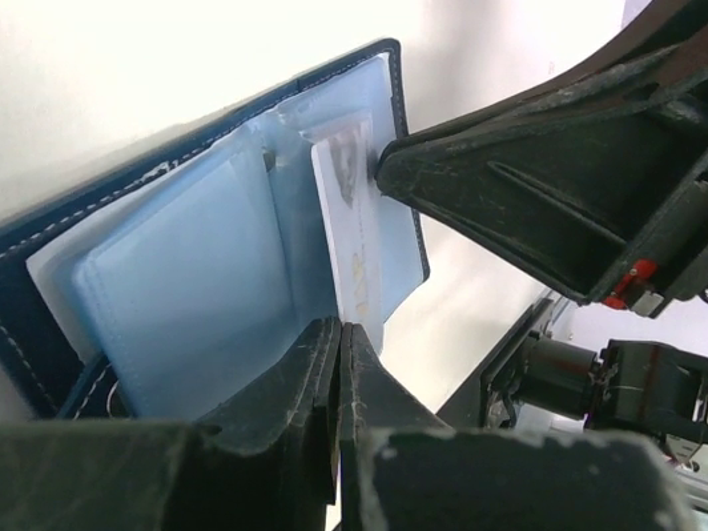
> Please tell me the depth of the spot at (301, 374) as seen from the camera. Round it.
Its depth is about 10 centimetres.
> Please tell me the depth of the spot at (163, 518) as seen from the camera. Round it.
Its depth is about 3 centimetres.
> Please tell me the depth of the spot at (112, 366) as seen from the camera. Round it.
Its depth is about 11 centimetres.
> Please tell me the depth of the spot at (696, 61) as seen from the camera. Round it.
Its depth is about 14 centimetres.
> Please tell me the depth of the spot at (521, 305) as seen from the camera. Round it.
Its depth is about 45 centimetres.
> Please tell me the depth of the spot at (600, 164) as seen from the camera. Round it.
Its depth is about 15 centimetres.
